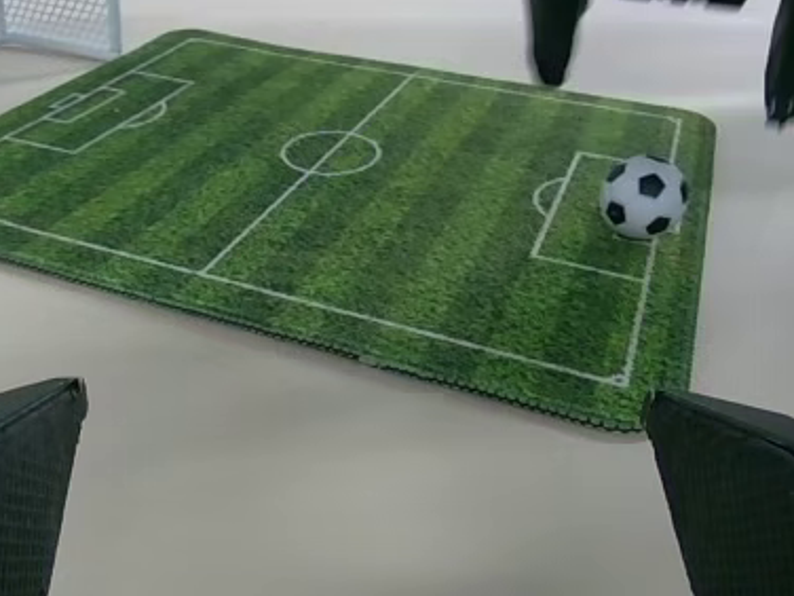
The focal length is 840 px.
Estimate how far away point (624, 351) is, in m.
0.194
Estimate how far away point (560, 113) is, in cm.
31.2
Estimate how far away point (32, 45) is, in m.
0.363
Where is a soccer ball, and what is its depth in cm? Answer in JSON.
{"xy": [643, 199], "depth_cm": 22.7}
